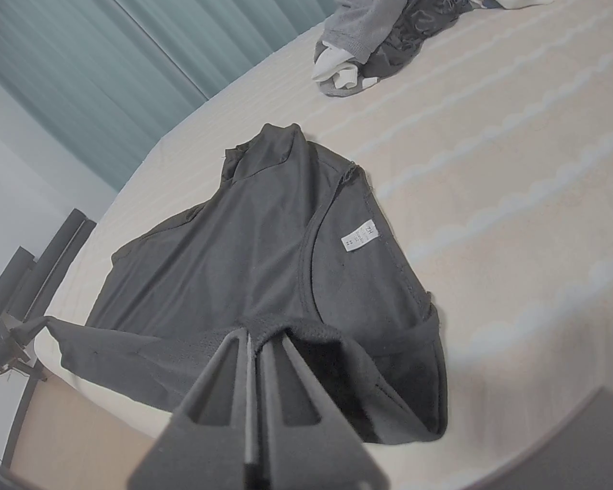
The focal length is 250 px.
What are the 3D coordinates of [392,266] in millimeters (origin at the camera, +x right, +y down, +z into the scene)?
(65, 17, 191)

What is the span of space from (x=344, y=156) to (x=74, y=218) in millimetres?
2654

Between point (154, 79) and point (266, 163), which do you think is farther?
point (154, 79)

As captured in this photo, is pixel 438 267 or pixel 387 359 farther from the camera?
pixel 438 267

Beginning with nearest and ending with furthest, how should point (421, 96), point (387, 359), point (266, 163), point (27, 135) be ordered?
point (387, 359)
point (421, 96)
point (266, 163)
point (27, 135)

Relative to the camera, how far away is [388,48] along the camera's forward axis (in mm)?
304

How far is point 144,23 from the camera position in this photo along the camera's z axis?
0.95 meters

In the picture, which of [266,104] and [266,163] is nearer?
[266,163]

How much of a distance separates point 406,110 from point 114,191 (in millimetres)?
2901

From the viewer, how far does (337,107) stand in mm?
366

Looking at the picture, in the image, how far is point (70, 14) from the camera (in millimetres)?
721

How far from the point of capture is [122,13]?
33.83 inches

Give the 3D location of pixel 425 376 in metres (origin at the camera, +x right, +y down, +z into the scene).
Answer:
(0.069, 0.075, 0.134)

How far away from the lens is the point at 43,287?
1401 mm

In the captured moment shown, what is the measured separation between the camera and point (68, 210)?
170.0 cm

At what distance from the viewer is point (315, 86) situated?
460mm

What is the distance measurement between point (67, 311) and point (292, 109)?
83.3 centimetres

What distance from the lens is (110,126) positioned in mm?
1540

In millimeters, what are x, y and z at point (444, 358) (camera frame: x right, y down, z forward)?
(85, 69, 143)

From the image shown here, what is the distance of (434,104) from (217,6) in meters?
1.53

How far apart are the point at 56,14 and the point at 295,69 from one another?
1.99 meters

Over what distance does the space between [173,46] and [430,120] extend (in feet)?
5.62

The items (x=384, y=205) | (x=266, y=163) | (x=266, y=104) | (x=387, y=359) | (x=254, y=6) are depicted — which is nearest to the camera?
(x=387, y=359)
